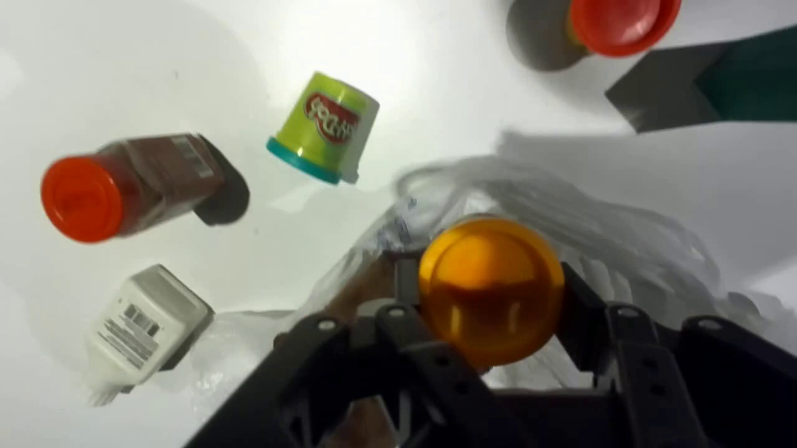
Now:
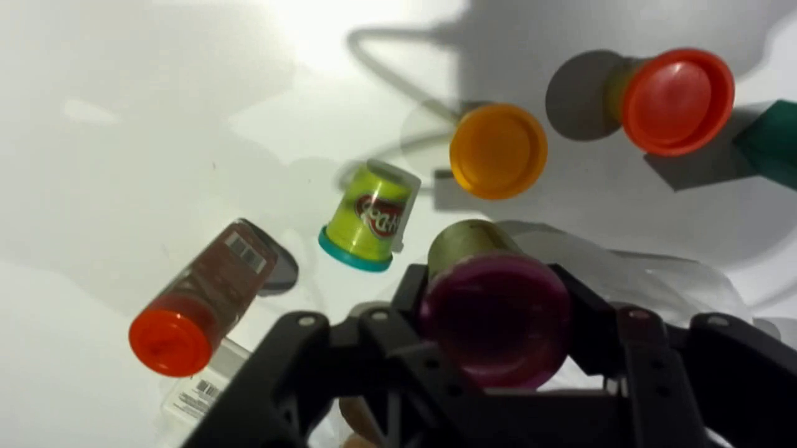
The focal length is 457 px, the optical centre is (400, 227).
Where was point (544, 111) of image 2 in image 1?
[504, 32]
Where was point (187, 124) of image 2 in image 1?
[156, 29]
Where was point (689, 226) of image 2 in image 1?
[653, 174]
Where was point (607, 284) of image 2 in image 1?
[558, 202]
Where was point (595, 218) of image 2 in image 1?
[555, 157]
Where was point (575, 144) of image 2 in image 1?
[533, 73]
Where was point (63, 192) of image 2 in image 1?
[27, 94]
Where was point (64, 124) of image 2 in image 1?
[39, 21]
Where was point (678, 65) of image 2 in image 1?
out of view
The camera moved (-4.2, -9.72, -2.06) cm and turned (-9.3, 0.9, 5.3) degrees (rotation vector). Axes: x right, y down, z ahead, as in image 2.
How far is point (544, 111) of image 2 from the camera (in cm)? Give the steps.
In image 1: (504, 32)
Lens distortion: small
Without the rotation = (504, 32) rotated by (9.3, -0.9, -5.3) degrees = (482, -72)
Disparity in y = -72 − 111 = -183 px
Pixels from centre = -72 − 227 = -299 px
Depth = (focal length × move down − pixels from centre × move ahead) ÷ disparity = (457 × (-9.72) − (-299) × (-2.06)) ÷ (-183) = (-4442.04 − 615.94) ÷ (-183) = -5057.98 ÷ (-183) = 27.6 cm
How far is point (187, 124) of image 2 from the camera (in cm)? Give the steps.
In image 1: (156, 29)
Lens distortion: small
Without the rotation = (156, 29) rotated by (9.3, -0.9, -5.3) degrees = (102, -42)
Disparity in y = -42 − 124 = -166 px
Pixels from centre = -42 − 227 = -269 px
Depth = (focal length × move down − pixels from centre × move ahead) ÷ disparity = (457 × (-9.72) − (-269) × (-2.06)) ÷ (-166) = (-4442.04 − 554.14) ÷ (-166) = -4996.18 ÷ (-166) = 30.1 cm
